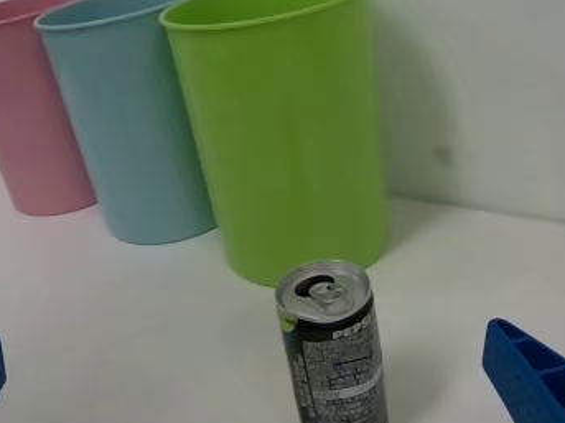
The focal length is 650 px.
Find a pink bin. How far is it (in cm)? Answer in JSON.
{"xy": [0, 56], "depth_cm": 64.6}
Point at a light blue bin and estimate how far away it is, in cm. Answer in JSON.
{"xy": [116, 76], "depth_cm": 55.6}
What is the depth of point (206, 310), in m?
0.522
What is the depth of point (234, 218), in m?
0.523
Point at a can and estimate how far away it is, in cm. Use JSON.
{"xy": [330, 331], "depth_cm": 33.1}
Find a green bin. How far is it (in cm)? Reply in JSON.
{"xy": [284, 109], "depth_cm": 45.9}
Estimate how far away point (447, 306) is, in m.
0.471
